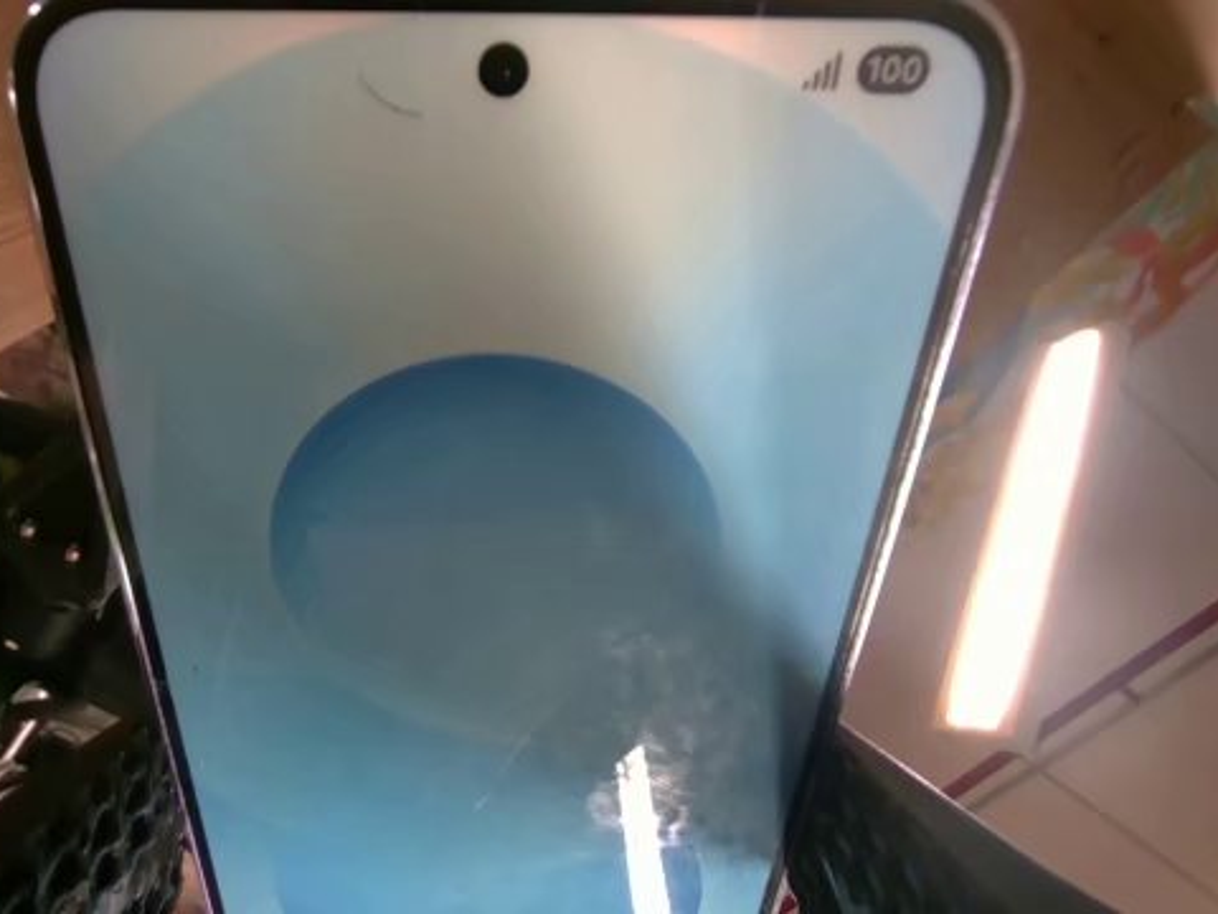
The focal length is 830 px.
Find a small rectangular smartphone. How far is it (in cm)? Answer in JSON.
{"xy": [508, 262], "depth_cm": 6.5}
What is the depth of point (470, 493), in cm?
7.4
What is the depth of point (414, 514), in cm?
7.5
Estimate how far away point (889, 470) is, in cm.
7.2
